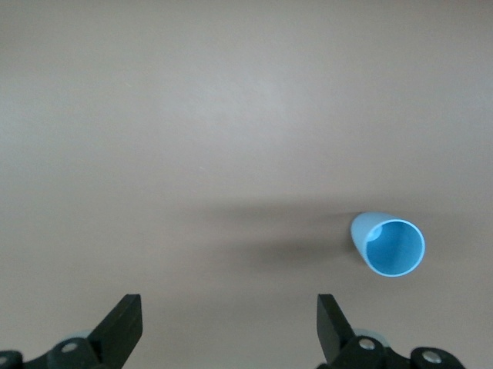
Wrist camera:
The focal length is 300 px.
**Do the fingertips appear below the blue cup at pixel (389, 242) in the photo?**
Yes.

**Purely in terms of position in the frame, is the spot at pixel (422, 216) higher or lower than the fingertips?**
Higher.

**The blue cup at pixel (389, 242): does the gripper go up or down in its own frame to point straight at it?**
Down.

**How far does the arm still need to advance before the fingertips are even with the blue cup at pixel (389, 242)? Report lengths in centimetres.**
29.6 centimetres.

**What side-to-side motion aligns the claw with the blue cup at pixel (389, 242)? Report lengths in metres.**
0.229 metres to the right.

